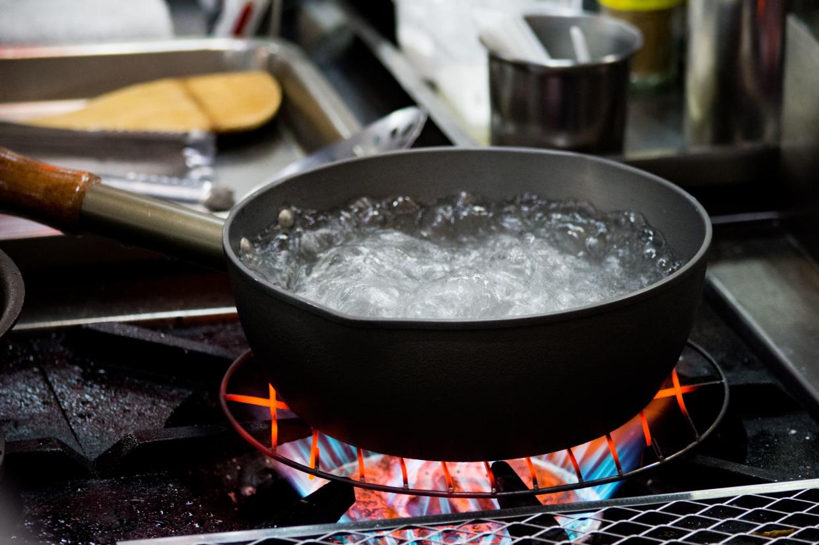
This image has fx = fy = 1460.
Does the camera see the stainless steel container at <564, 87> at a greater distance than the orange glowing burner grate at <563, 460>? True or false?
True
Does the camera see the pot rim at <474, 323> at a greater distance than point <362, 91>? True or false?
False
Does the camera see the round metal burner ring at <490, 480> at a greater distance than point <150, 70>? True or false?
False
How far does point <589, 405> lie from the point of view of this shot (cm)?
Around 58 cm
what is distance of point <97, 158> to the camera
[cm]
Around 101 cm
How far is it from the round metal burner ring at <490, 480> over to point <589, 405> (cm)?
Around 8 cm
